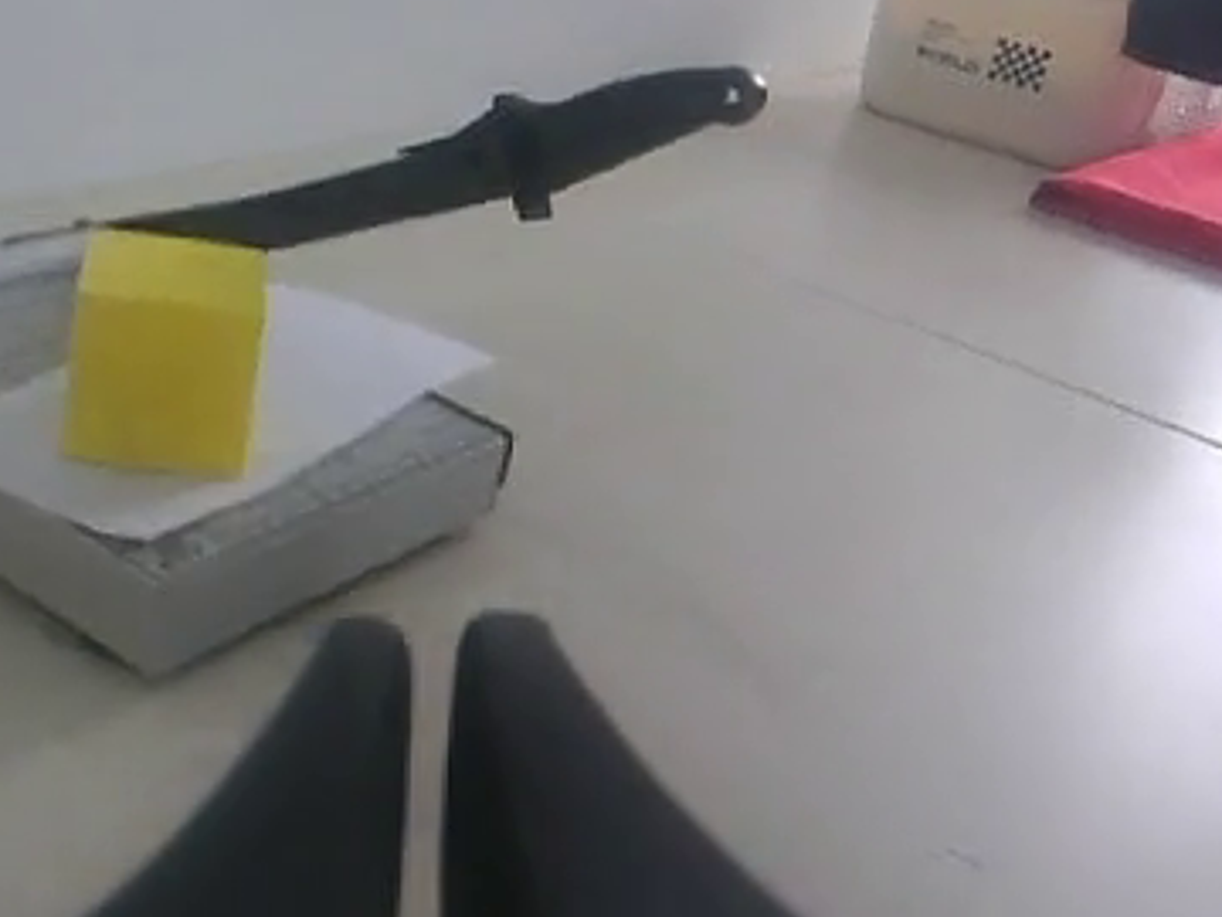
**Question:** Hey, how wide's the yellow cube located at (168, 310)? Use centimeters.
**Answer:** 6.1

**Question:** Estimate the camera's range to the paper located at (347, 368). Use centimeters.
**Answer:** 66.0

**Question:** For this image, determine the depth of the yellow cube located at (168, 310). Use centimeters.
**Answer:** 54.3

